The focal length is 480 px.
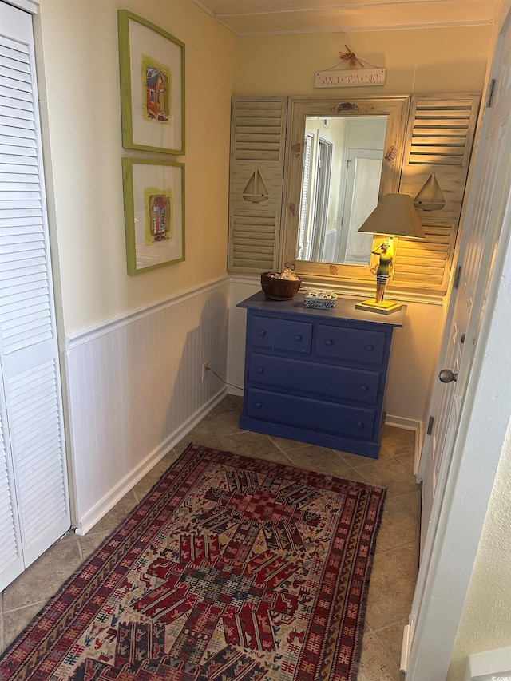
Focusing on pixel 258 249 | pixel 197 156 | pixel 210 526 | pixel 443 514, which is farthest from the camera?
pixel 258 249

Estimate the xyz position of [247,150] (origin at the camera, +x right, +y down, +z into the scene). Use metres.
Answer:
(-0.05, -1.19, 3.01)

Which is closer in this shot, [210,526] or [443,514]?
[443,514]

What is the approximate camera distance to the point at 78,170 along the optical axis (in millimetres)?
1771

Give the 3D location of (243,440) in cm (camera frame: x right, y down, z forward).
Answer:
(-7, 59, 285)

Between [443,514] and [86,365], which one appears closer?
[443,514]

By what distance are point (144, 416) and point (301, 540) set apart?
3.18 ft

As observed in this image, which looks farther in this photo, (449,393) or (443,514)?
(449,393)

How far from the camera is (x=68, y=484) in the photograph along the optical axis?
197 cm

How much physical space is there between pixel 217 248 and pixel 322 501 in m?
1.65

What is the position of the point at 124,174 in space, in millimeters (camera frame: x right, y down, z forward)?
(-551, -696, 2018)

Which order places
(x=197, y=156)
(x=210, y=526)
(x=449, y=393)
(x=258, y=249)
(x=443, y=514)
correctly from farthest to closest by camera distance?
(x=258, y=249)
(x=197, y=156)
(x=210, y=526)
(x=449, y=393)
(x=443, y=514)

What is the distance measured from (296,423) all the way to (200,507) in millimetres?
851

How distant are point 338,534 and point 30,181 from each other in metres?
1.84

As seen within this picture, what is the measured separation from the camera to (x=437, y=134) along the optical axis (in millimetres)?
2621

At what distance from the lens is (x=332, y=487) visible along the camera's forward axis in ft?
7.99

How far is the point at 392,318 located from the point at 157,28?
176cm

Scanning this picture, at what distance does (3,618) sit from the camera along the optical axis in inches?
64.2

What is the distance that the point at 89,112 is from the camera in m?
1.79

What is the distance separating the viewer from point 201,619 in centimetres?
167

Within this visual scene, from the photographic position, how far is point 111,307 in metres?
2.06

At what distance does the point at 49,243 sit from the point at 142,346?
0.74 metres

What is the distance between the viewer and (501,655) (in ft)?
4.17
